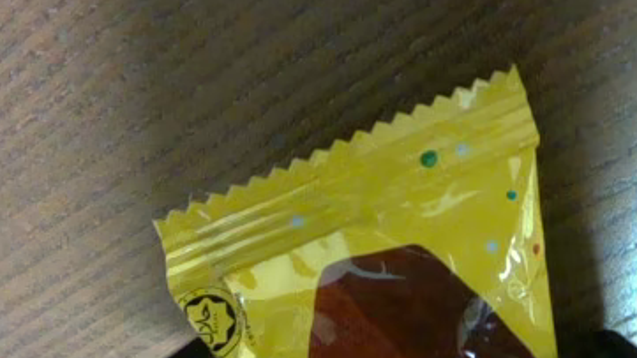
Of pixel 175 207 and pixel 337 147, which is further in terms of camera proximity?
pixel 175 207

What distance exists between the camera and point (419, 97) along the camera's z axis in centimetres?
8.7

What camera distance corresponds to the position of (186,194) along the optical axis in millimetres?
104

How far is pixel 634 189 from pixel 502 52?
0.030 meters

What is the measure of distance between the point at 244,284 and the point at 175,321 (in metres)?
0.040

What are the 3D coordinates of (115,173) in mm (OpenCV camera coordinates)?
(-34, -1, 106)

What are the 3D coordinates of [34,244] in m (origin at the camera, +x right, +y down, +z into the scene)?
(-0.052, 0.012, 0.116)

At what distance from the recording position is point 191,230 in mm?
82

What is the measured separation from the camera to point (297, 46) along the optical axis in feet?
0.295

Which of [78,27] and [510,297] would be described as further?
[78,27]

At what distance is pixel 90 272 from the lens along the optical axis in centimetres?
11.4

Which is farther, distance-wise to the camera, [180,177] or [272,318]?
[180,177]

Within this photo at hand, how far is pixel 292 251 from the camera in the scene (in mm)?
77

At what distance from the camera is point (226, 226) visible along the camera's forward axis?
0.262 ft

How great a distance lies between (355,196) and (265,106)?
27mm

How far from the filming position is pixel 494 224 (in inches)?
2.84

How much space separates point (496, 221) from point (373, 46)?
3.3cm

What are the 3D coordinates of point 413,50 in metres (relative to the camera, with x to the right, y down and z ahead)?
(0.015, -0.020, 0.085)

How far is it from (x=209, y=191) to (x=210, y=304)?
0.027 metres

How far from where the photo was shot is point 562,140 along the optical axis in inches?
3.26
